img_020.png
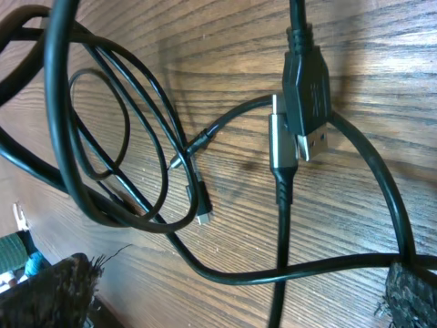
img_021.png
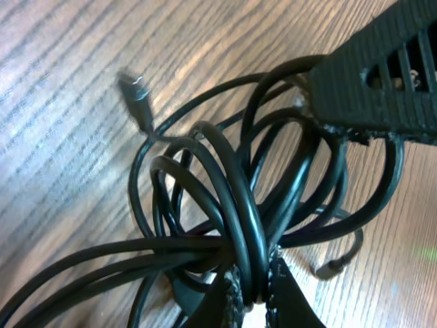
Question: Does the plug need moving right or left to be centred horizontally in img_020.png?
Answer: left

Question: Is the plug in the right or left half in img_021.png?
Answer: left

